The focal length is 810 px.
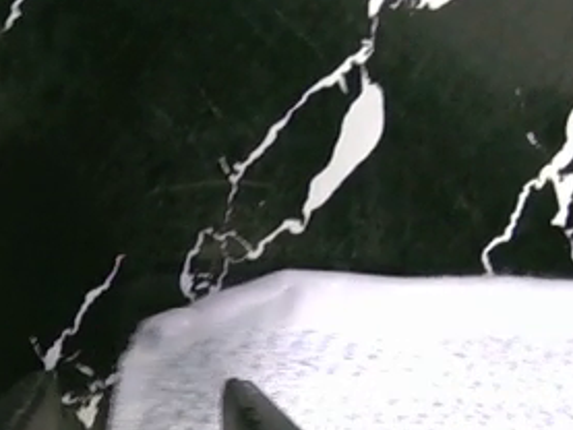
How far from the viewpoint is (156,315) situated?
150 millimetres

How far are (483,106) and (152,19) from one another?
0.223 feet

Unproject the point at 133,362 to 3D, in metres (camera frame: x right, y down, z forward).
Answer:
(-0.029, 0.028, 0.150)

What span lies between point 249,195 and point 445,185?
0.135 ft

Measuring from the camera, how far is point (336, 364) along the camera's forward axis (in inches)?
6.60

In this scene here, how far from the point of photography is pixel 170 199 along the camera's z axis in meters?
0.15

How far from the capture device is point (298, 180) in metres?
0.16

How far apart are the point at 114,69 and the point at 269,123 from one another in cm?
3.0

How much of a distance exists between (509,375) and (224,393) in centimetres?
6.9

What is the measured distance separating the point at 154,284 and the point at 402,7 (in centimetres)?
6.8

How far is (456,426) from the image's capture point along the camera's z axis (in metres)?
0.18

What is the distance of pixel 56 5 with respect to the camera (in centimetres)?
13.3

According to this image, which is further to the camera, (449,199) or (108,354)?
(449,199)

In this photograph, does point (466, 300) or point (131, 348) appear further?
point (466, 300)

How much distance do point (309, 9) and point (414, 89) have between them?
0.03 metres

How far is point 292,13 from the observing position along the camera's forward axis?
0.15m

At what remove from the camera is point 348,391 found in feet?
0.56

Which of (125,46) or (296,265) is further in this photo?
(296,265)

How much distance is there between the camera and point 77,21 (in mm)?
134

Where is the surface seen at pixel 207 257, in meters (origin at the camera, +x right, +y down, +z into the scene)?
(-0.015, 0.008, 0.152)

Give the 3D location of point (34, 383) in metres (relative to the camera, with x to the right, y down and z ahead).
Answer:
(-0.045, 0.030, 0.137)
